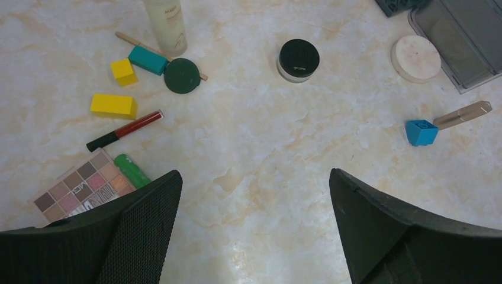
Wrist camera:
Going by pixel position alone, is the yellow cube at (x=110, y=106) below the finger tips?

no

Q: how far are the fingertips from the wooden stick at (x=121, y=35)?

about 35.6 centimeters

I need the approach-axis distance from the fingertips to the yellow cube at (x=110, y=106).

about 16.8 centimeters

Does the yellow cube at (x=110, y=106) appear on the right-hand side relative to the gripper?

no

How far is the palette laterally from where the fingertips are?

left 20.5 centimeters

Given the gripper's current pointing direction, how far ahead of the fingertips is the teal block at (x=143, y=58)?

about 24.6 centimeters

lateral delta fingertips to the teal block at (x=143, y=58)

left 16.1 centimeters

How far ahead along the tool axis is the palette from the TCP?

about 8.5 centimeters

